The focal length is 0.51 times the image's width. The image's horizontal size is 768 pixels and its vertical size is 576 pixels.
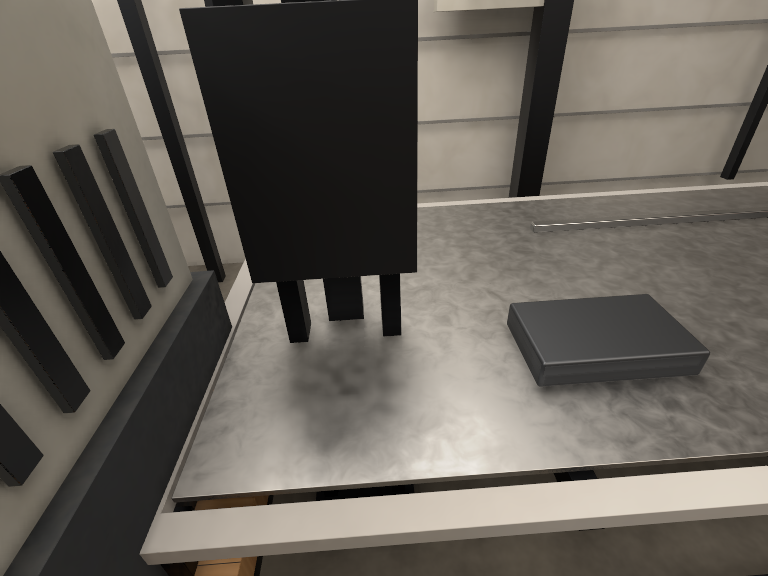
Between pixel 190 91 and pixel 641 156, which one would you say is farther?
pixel 641 156

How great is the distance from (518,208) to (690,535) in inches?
63.11

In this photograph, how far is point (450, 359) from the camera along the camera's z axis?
3.921ft

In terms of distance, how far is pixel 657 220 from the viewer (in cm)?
185.7

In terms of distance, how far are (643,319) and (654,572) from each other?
1111 millimetres

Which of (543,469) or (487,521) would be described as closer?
(487,521)

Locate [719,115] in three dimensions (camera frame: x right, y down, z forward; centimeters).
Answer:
(271.3, -139.5, 324.9)

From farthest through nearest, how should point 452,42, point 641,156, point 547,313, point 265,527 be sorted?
point 641,156 → point 452,42 → point 547,313 → point 265,527

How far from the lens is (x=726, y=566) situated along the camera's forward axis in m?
1.555

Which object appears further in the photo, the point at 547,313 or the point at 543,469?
the point at 547,313

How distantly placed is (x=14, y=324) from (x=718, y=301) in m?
1.855

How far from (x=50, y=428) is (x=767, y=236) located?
2501mm

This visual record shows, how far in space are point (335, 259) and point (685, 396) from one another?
97.7 cm

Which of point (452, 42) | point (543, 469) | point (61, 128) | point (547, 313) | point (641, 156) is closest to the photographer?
point (61, 128)

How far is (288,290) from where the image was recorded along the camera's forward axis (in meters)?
1.178

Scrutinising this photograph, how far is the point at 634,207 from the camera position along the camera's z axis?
2.051 metres

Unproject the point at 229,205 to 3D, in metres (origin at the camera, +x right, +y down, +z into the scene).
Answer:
(-1.320, -0.705, 3.434)

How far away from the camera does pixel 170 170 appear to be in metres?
3.246

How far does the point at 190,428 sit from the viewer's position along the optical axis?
1048 millimetres

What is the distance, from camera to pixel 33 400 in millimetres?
640

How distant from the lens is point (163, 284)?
1005 mm

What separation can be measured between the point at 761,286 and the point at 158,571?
201.5 cm

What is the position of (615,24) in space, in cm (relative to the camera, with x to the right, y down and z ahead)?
(164.8, -187.6, 286.0)
